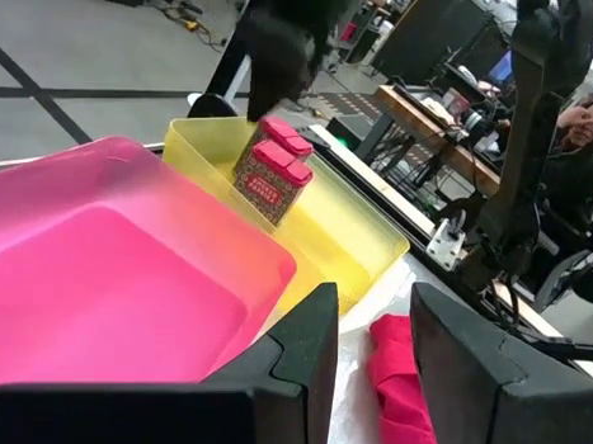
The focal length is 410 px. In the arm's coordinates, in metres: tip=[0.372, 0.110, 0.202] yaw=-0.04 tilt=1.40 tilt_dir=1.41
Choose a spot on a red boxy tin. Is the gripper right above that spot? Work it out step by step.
Red boxy tin: pixel (274, 176)
Spot straight below the gripper: below the picture
Gap right in the picture ~ -0.011 m
Gap up in the picture ~ 0.320 m
Picture right, in the arm's axes = (cos(yaw), sin(yaw)) = (cos(-0.04), sin(-0.04)) = (0.999, -0.040)
Picture up, in the arm's axes = (-sin(yaw), cos(yaw)) = (0.040, 0.999)
Move = gap right * picture right + gap up * picture up = -0.011 * (0.999, -0.040) + 0.320 * (0.040, 0.999) = (0.002, 0.320) m
Goal = tip + move = (0.372, 0.110) + (0.002, 0.320) = (0.374, 0.430) m
Distance to move = sqrt(0.002**2 + 0.320**2) = 0.320 m
Lined up (within 0.02 m)? 0.320 >= 0.02, so no
